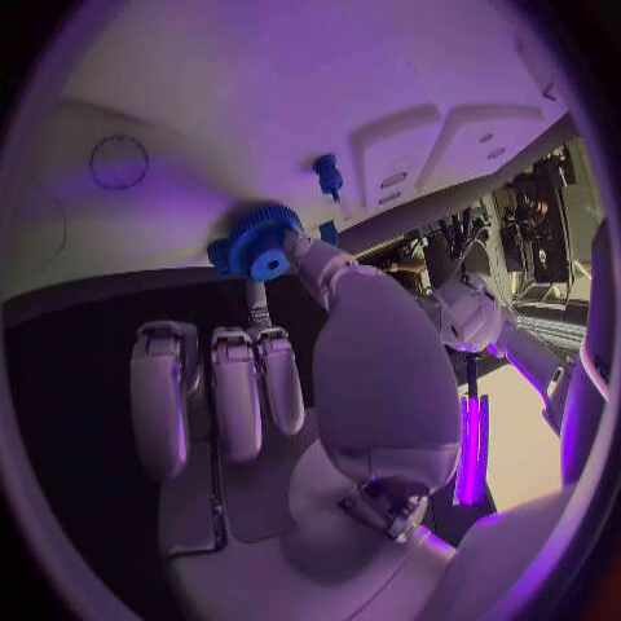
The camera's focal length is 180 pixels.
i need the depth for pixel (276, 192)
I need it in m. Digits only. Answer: 0.104
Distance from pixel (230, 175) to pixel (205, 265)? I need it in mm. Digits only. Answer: 107
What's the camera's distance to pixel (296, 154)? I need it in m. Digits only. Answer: 0.078
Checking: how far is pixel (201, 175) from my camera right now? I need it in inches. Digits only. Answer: 2.5
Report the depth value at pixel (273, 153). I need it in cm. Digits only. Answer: 7.1
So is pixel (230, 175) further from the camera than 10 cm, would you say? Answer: nope
